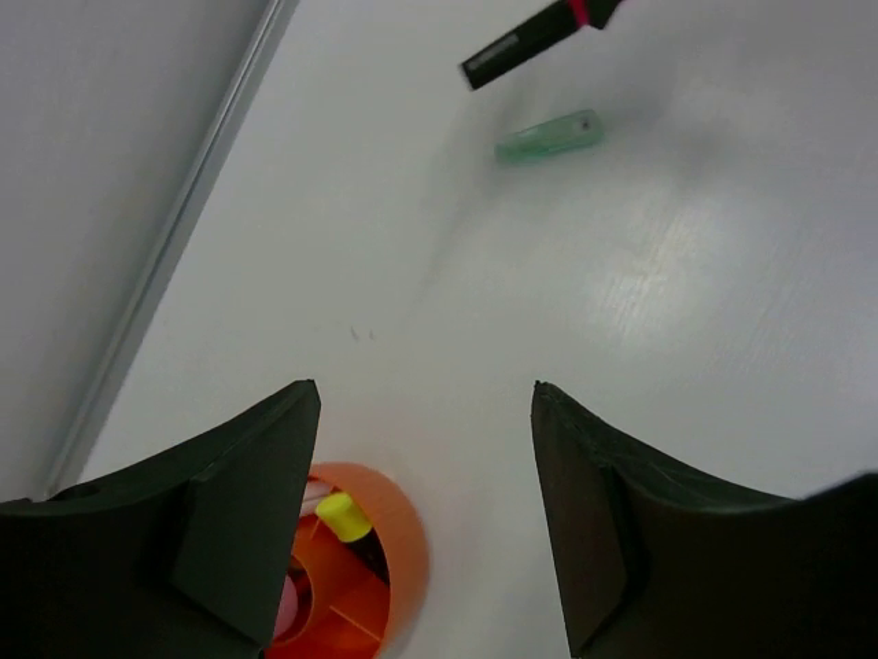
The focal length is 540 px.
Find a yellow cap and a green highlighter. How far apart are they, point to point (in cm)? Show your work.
Yellow cap: pixel (336, 511), depth ≈ 34.4 cm
Green highlighter: pixel (574, 131), depth ≈ 42.9 cm
Difference in the image plane ≈ 32.5 cm
Depth difference = 42.9 - 34.4 = 8.5 cm
Straight-line distance = √(difference in the image plane² + depth difference²) = √(32.5² + 8.5²) = 33.6 cm
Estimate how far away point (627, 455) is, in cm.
9.2
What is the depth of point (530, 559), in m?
0.407
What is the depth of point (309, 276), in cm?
49.7
